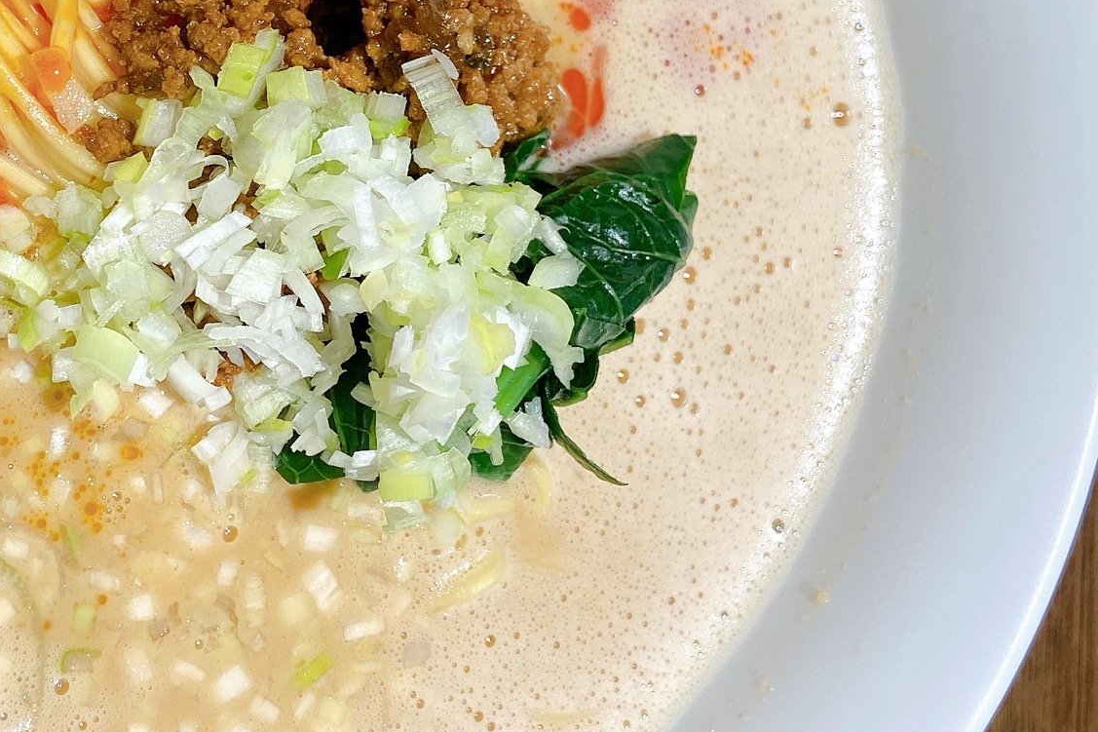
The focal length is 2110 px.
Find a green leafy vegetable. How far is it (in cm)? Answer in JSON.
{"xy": [604, 296], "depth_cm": 24.7}
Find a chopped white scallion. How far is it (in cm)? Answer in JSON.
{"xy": [298, 280], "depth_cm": 23.6}
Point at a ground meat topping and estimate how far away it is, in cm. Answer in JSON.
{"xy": [343, 13], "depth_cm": 25.3}
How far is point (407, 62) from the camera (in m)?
0.242
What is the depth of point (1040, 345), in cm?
24.6
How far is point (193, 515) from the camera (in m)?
0.255
